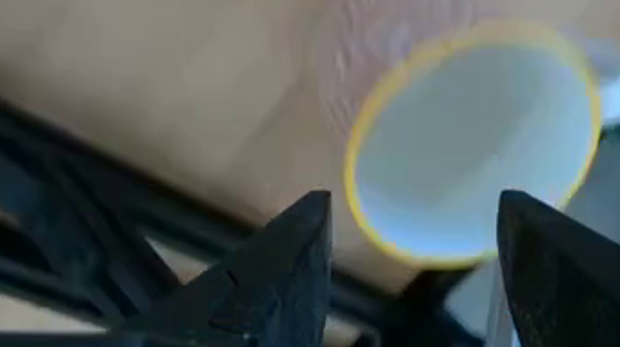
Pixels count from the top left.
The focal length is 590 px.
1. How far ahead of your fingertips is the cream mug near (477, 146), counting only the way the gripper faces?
Approximately 0.079 metres.
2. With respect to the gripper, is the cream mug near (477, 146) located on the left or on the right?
Right.
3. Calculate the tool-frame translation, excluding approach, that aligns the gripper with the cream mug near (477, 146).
Right 0.028 metres, then down 0.021 metres.
